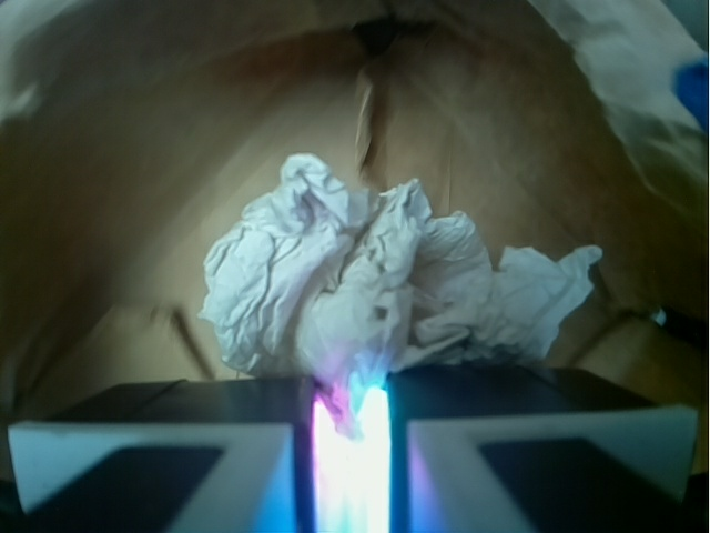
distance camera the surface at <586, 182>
14.2 cm.
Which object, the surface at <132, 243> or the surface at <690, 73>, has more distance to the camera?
The surface at <132, 243>.
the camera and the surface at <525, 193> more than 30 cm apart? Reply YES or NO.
NO.
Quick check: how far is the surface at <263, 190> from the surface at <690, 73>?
14.3 cm.
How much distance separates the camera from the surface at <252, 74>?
14.8 cm.
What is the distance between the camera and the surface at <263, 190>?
16.1 cm.
